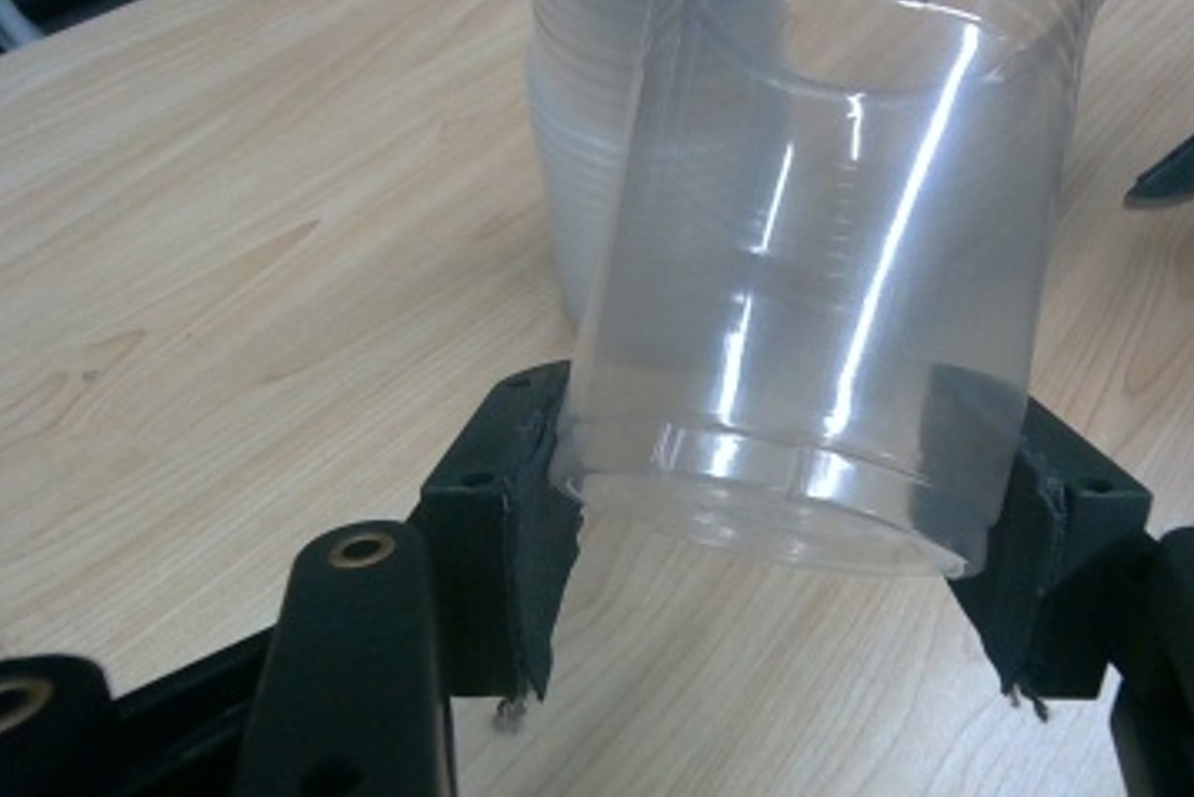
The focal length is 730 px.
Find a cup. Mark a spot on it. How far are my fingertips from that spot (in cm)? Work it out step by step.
Where the fingertips would meet: at (745, 445), depth ≈ 11.4 cm
Cup: at (788, 425), depth ≈ 7.2 cm
Forward = object depth − fingertip depth = 7.2 − 11.4 = -4.2 cm
Right of the fingertips ≈ 0.1 cm
Down from the fingertips ≈ -0.5 cm
Distance = √(forward² + right² + down²) = √((-4.2)² + 0.1² + (-0.5)²) = 4.2 cm
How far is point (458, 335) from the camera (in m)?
0.255
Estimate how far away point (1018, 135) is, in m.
0.078
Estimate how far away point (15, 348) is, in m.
0.245
